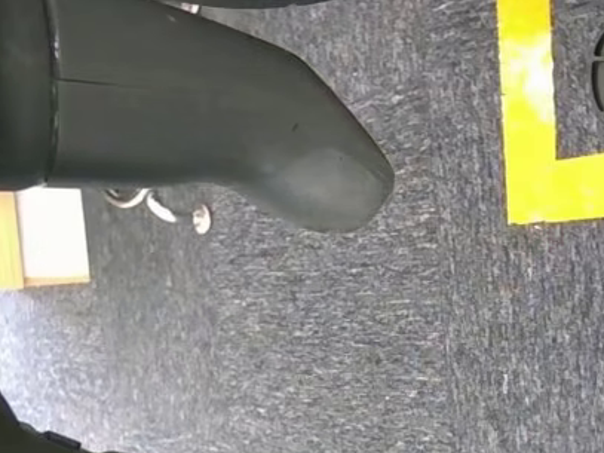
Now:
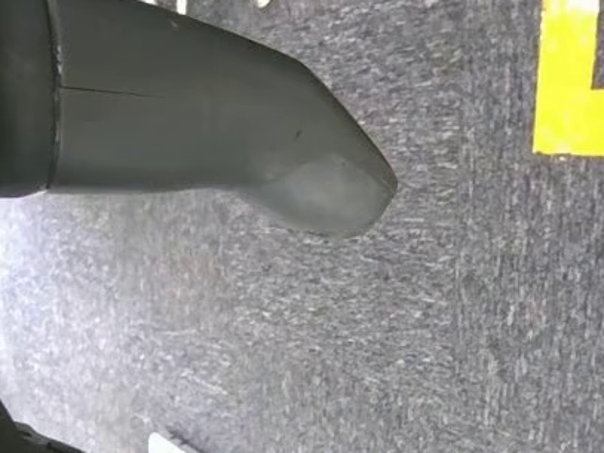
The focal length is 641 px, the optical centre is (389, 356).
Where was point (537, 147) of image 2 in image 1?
[512, 219]
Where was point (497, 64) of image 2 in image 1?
[465, 147]
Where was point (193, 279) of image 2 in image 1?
[186, 384]
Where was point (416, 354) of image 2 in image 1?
[415, 434]
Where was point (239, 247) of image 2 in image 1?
[230, 347]
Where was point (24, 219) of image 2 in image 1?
[16, 342]
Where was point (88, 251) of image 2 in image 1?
[80, 367]
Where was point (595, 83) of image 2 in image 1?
[559, 154]
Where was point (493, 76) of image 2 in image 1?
[462, 158]
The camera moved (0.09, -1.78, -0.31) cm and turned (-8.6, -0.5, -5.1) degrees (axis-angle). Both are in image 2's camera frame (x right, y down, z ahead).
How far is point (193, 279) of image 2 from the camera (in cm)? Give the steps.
In image 1: (186, 384)
Lens distortion: small
Without the rotation = (186, 384) rotated by (8.6, 0.5, 5.1) degrees = (193, 270)
Disparity in y = 270 - 279 = -9 px, too small to triangulate
Depth ≈ 107.2 cm
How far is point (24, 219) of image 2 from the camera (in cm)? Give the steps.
In image 1: (16, 342)
Lens distortion: small
Without the rotation = (16, 342) rotated by (8.6, 0.5, 5.1) degrees = (24, 212)
Disparity in y = 212 - 219 = -7 px, too small to triangulate
Depth ≈ 160.2 cm
